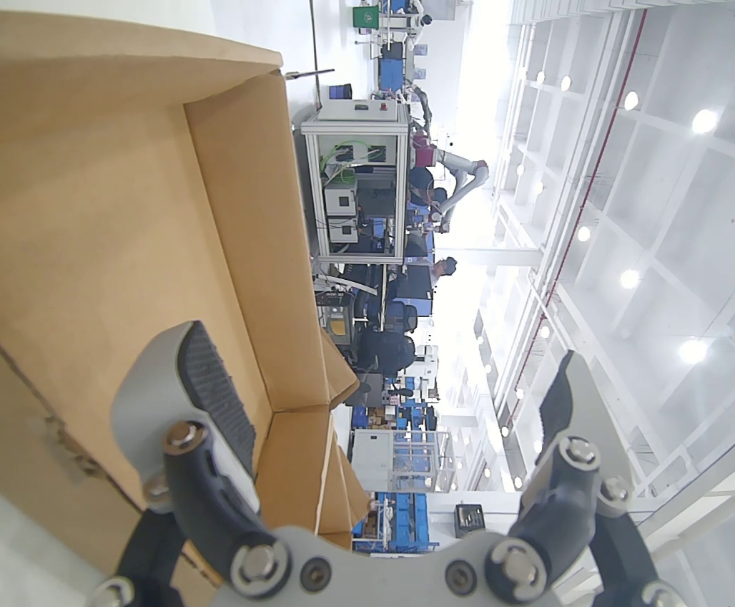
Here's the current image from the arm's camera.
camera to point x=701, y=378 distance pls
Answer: 210.4cm, roughly.
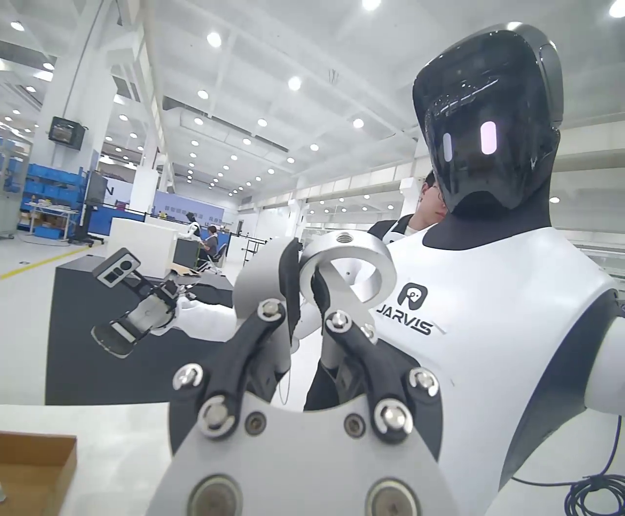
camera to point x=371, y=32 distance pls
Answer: 330.6cm, roughly.
